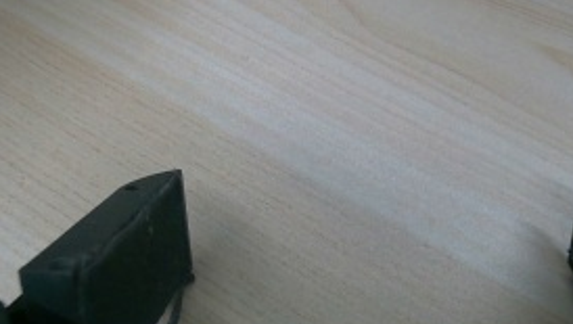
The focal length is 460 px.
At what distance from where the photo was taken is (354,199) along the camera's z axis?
0.407 feet

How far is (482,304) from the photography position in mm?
107

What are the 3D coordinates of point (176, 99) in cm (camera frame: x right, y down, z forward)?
(-3.4, -2.0, 14.9)

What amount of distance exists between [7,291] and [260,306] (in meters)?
0.063

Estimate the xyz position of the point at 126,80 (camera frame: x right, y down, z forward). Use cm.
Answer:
(-5.1, -2.7, 15.5)

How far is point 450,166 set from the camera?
0.125 meters

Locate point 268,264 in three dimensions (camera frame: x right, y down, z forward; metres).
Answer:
(-0.004, 0.027, 0.119)

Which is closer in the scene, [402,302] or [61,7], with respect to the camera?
[402,302]

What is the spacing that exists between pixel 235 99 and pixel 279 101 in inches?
0.55

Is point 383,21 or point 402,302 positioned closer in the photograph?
point 402,302

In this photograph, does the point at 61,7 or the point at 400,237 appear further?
the point at 61,7

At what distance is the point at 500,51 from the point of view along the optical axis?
0.461 feet

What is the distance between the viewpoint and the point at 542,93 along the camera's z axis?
13.1cm

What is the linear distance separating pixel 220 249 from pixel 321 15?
3.42 inches

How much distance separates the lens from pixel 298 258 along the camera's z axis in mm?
119

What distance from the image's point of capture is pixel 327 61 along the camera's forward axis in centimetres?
14.7

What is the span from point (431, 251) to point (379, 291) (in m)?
0.017

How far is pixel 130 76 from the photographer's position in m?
0.155

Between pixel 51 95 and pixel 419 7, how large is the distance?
0.126 meters

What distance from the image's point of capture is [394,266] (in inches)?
4.50

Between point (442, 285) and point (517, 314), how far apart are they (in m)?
0.019
